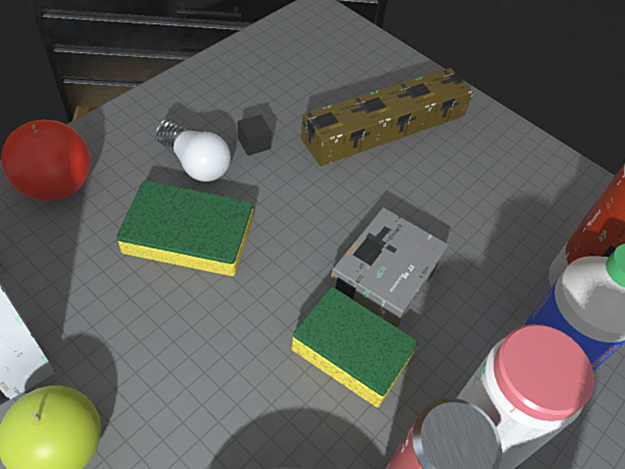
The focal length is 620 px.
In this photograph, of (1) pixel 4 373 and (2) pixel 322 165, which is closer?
(1) pixel 4 373

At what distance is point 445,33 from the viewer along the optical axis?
2.056m

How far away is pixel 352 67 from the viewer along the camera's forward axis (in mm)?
746

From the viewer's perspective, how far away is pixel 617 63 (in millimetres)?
2040

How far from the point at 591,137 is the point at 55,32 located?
1476 mm

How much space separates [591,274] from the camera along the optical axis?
44.7 centimetres

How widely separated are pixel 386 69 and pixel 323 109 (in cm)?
14.9

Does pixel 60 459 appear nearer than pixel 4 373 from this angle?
Yes

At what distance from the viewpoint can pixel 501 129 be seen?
0.704 m

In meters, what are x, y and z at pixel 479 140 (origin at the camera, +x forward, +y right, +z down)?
(0.691, 0.188, -0.106)

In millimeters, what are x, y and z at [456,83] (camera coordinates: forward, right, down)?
(686, 161, -169)

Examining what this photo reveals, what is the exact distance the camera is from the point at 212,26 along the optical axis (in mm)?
1394

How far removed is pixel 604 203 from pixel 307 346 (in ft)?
0.875

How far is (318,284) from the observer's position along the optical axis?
1.852 feet

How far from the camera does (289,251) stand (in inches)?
22.94

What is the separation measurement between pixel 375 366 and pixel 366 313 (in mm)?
47

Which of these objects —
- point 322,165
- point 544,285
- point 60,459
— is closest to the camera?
point 60,459
